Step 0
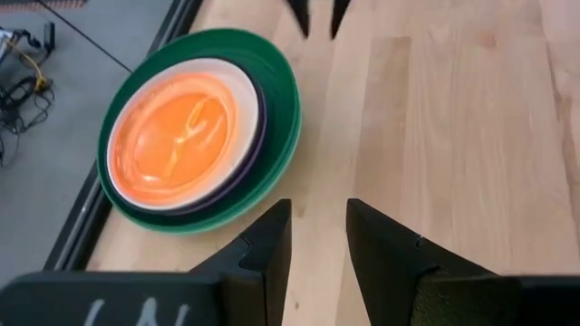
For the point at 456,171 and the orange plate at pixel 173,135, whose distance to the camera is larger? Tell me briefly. The orange plate at pixel 173,135, it's more distant.
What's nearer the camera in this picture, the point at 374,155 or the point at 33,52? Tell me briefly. That would be the point at 374,155.
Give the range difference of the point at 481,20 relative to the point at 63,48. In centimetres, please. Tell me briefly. About -187.3 centimeters.
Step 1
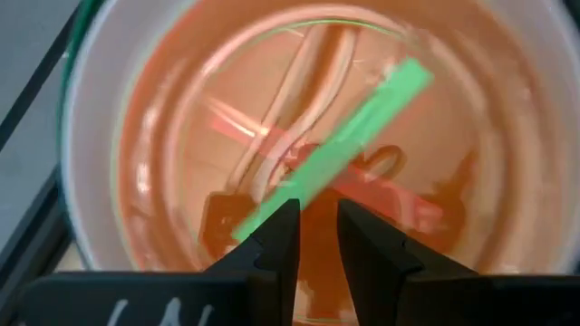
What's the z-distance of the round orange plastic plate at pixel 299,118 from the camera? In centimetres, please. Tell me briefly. Approximately 11.3 centimeters.
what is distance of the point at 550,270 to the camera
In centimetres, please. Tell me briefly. Somewhere near 9.1 centimeters.
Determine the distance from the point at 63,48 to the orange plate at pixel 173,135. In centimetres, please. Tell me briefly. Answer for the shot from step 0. Roughly 264.2 centimeters in a straight line.
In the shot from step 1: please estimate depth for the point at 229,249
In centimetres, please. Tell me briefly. The point at 229,249 sits about 11.4 centimeters away.
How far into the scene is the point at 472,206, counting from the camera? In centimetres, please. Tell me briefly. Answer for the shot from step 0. I'd estimate 27.3 centimeters.
